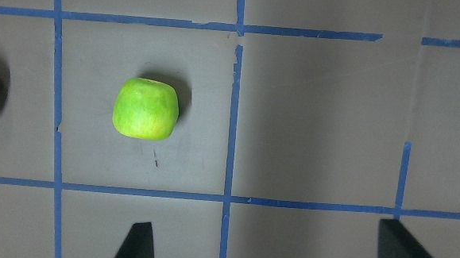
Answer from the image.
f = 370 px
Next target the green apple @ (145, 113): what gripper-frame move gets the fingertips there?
I'd say 11.9 cm to the left, 0.6 cm up and 27.2 cm forward.

